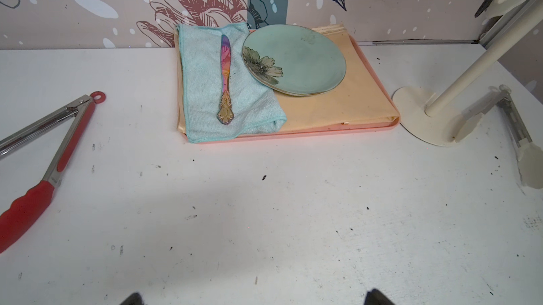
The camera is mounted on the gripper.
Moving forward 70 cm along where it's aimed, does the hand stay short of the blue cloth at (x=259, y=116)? No.
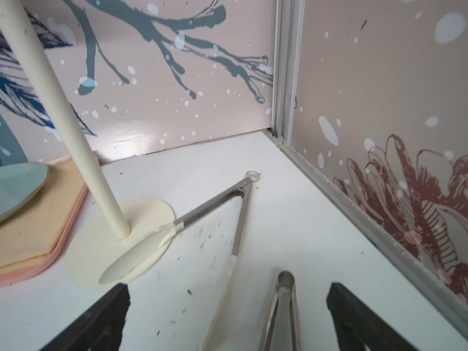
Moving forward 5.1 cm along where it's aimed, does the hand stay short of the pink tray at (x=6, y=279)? Yes.
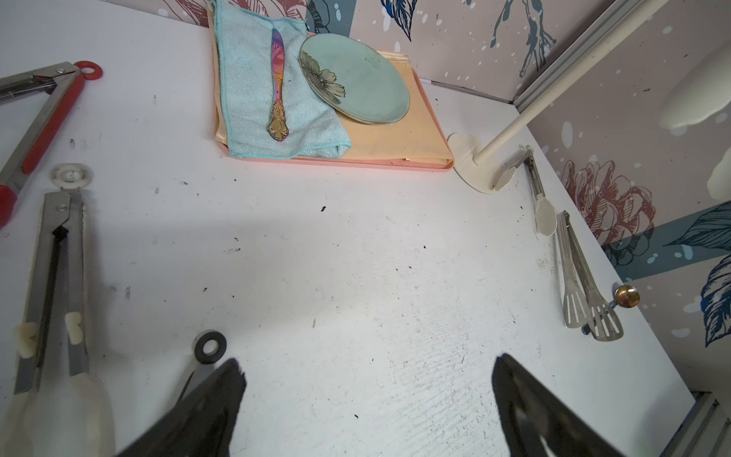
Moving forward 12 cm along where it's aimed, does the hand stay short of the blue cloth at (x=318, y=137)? Yes.
